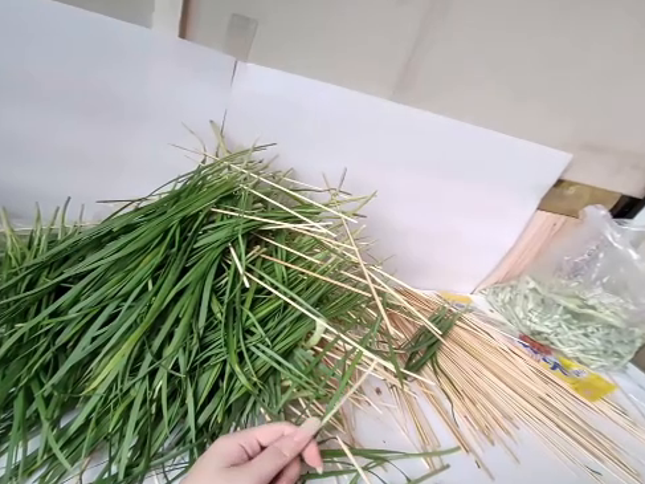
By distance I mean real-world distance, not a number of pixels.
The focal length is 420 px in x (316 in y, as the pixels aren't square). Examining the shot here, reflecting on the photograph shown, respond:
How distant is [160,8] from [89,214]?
12.05 inches

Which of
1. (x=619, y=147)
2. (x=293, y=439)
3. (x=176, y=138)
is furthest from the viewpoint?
(x=619, y=147)

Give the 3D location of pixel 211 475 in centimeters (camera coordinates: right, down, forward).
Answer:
(-6.6, 18.5, 23.2)

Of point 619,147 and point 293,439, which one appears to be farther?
point 619,147

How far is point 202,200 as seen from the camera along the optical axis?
45.2 cm

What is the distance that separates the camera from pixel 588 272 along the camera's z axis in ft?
2.060

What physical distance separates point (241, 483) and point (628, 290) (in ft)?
2.078

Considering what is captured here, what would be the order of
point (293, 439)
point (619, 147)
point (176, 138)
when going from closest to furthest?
point (293, 439)
point (176, 138)
point (619, 147)

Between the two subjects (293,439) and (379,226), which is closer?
(293,439)

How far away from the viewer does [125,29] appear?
1.686ft

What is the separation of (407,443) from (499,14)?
2.188 ft

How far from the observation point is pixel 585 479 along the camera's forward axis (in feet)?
1.276

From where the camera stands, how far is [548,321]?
658 mm

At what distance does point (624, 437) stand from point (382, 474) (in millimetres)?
352

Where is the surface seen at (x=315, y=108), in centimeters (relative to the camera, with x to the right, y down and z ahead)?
(-0.7, -22.8, 59.4)

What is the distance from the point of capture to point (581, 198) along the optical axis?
80.6 centimetres

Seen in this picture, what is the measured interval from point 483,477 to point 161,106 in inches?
24.82

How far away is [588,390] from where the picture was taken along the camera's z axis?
554 millimetres

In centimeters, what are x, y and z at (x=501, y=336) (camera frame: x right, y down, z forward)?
(28.3, 20.1, 63.6)

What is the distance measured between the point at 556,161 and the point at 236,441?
0.685 meters

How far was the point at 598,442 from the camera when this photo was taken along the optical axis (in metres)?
0.449

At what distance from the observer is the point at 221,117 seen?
0.561m
